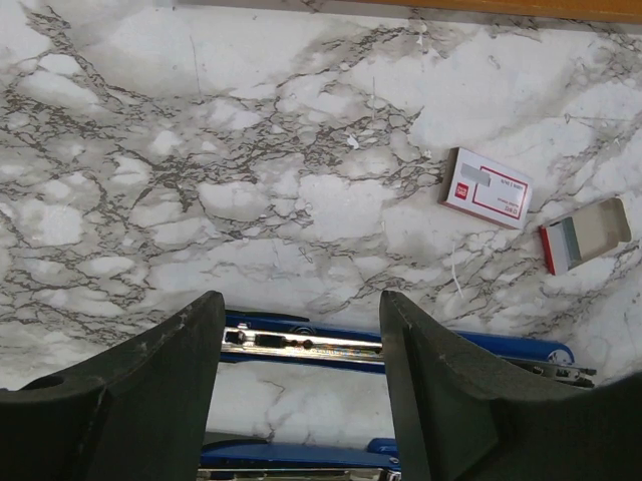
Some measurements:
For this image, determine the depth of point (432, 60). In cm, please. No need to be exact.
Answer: 29 centimetres
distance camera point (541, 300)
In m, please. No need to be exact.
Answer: 0.33 metres
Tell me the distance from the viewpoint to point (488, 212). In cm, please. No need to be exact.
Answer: 30 centimetres
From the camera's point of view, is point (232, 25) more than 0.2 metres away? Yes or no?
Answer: Yes
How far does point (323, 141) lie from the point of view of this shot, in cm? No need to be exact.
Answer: 27 centimetres
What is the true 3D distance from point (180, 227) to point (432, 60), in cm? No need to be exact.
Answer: 20 centimetres
